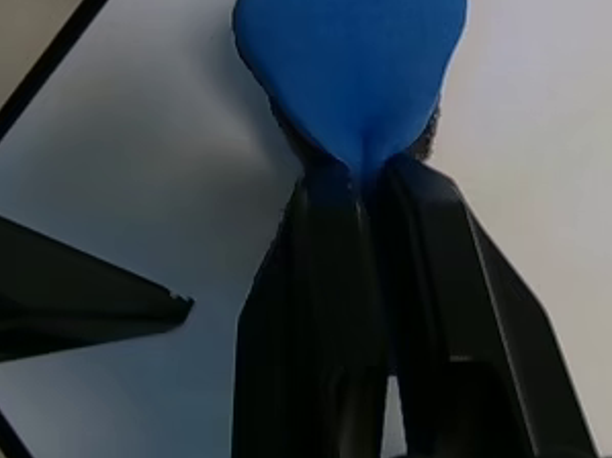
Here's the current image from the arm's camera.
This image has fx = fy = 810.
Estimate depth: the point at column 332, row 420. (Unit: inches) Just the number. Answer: 3.2
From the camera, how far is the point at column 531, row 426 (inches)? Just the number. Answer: 3.1
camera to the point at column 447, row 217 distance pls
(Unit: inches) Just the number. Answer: 4.1
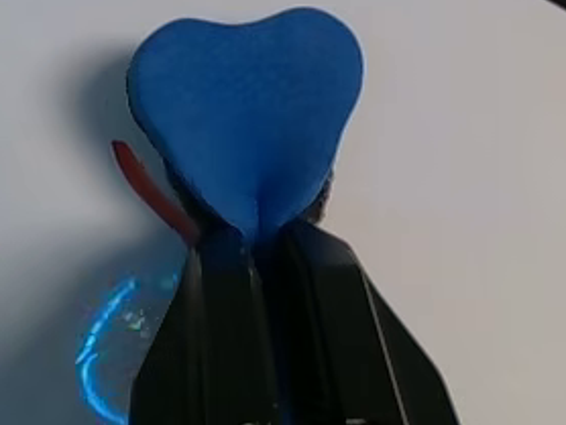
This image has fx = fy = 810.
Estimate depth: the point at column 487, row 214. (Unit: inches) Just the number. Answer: 7.5
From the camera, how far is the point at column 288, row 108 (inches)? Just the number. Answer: 5.3
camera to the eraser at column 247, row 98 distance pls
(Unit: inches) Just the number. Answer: 5.3
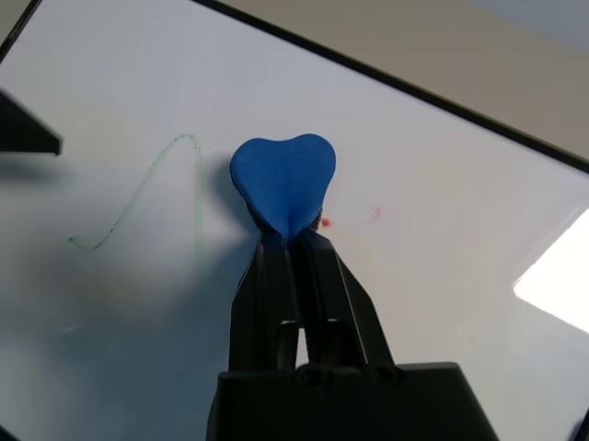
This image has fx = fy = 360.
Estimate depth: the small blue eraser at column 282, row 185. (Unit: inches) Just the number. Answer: 5.4
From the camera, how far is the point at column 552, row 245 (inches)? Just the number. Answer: 6.8
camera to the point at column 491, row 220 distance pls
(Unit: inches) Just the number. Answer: 6.9
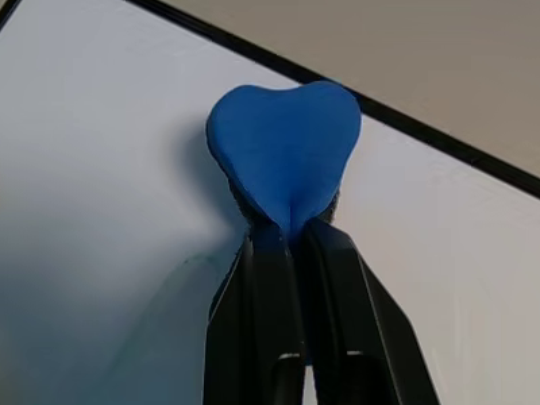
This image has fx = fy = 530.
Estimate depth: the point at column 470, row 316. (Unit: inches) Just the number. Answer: 7.2
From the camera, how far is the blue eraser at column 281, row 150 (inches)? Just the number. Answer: 5.4
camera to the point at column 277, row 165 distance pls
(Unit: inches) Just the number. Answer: 5.3
